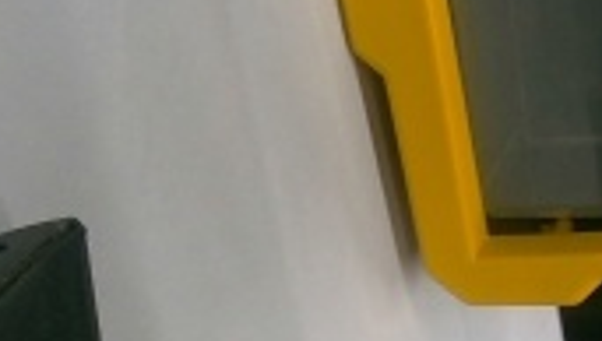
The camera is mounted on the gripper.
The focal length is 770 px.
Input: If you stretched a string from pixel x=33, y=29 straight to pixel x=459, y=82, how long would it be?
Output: 118 millimeters
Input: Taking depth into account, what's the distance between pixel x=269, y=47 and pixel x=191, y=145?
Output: 36 millimeters
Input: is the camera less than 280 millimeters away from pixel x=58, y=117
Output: yes
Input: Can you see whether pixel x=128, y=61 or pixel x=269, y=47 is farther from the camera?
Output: pixel x=269, y=47
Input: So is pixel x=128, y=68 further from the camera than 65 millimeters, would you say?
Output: yes
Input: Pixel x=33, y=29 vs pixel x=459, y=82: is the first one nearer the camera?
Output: yes
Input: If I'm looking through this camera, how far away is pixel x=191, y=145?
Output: 146 millimeters
